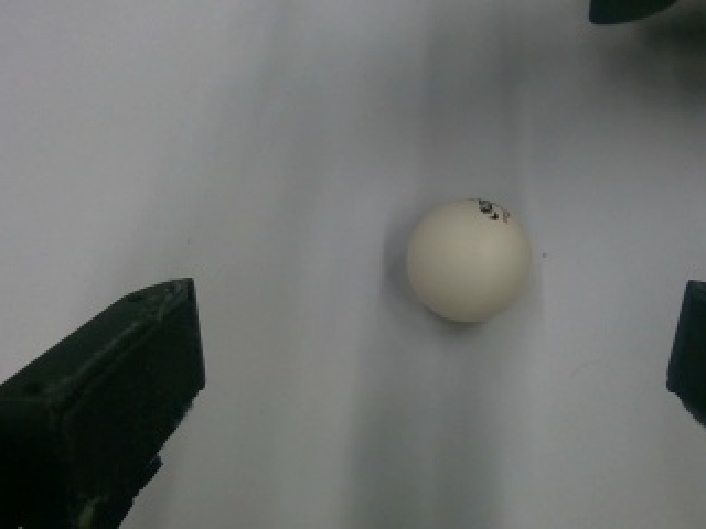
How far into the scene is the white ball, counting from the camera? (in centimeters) 14.2
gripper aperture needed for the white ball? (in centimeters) 3.8
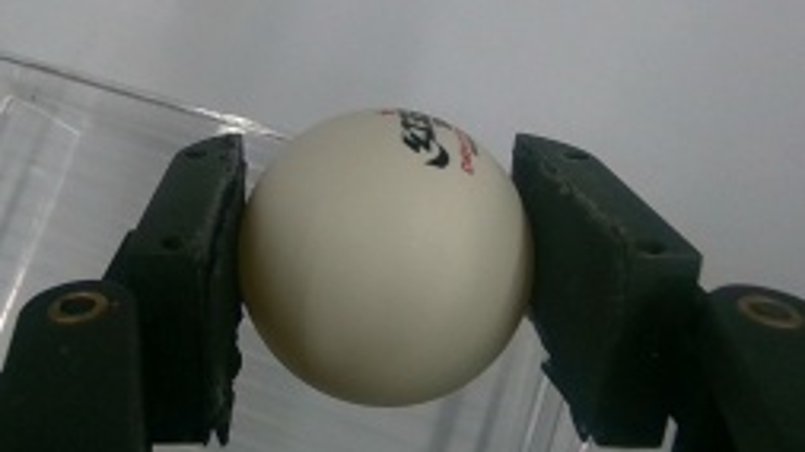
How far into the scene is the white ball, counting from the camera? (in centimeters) 7.1
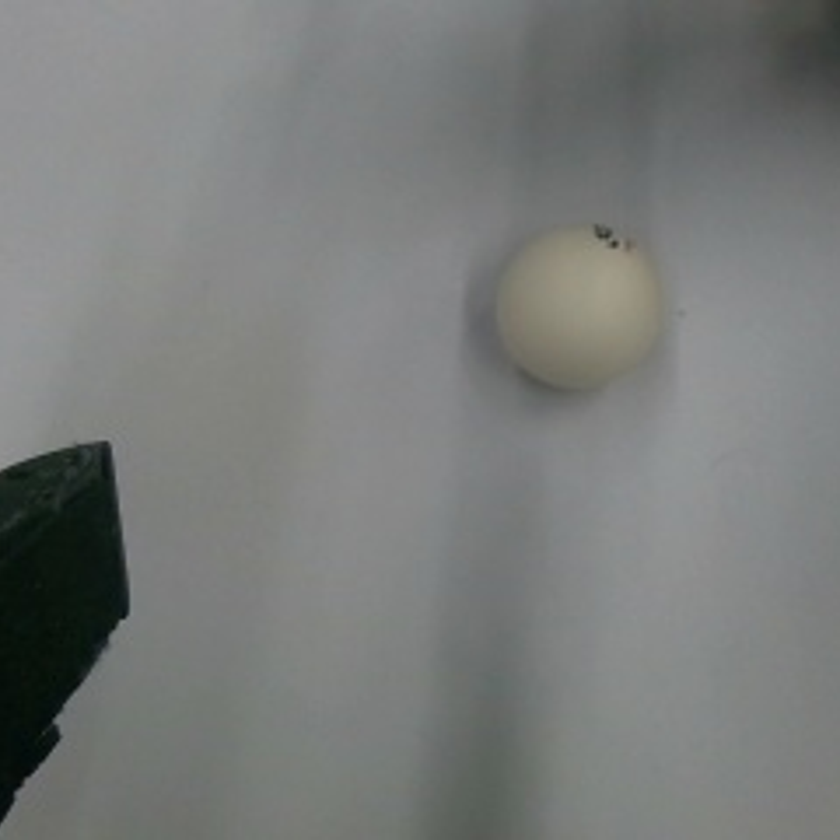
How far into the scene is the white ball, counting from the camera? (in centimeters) 17.4
